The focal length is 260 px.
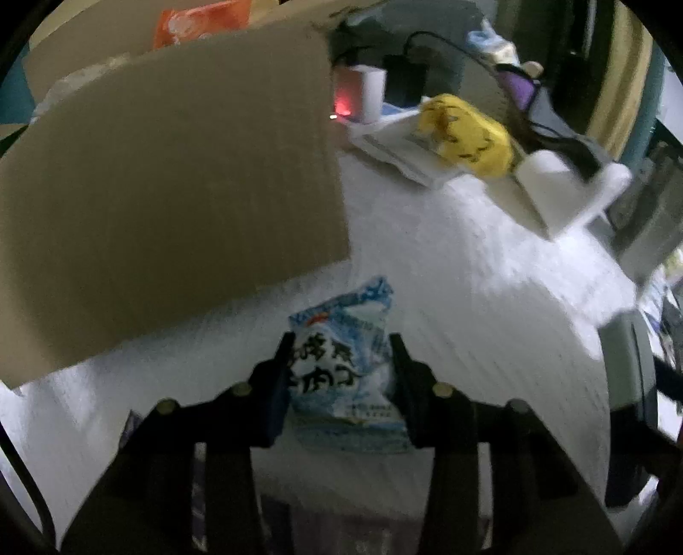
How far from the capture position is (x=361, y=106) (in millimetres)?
208

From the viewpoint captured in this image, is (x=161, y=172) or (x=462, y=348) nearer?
(x=161, y=172)

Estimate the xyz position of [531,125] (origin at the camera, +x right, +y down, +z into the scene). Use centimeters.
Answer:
(19.7, -15.5, 18.1)

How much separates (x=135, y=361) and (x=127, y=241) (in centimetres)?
8.0

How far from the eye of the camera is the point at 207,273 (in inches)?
4.00

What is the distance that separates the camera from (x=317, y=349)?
0.314 ft

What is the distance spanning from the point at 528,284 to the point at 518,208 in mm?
92

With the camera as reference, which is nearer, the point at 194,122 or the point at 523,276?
the point at 194,122

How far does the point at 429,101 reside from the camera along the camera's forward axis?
0.546ft

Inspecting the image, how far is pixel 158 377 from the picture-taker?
108 mm

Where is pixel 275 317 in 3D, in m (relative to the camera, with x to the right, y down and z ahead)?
(-0.034, 0.022, 0.135)

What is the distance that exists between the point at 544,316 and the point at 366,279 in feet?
0.419

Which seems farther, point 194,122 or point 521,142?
point 521,142

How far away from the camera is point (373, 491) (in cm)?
8.5

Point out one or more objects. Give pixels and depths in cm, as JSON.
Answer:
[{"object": "pale blue snack packet", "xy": [346, 367], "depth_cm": 9.0}]

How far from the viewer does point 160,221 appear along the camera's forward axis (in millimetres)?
80

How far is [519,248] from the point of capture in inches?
6.72

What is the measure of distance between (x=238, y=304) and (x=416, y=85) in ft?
0.963
